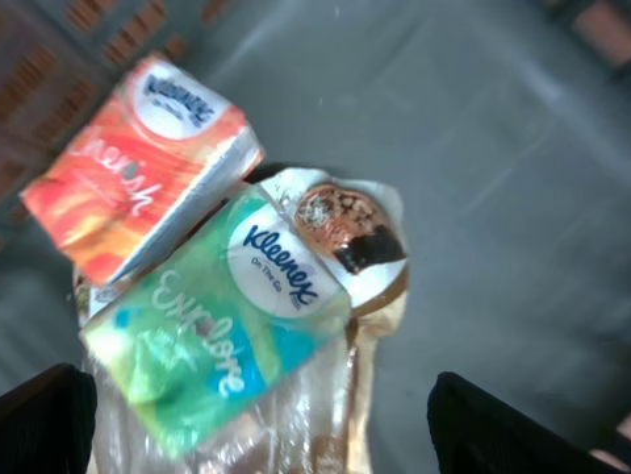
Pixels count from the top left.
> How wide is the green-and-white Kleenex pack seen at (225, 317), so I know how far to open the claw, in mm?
51 millimeters.
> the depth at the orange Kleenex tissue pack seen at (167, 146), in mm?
149 millimeters.
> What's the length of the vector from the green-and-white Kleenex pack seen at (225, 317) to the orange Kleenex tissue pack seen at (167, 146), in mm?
63 millimeters.
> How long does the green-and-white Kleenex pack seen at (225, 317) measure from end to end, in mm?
73 millimeters.
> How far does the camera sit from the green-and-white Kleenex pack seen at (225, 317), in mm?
130 millimeters.
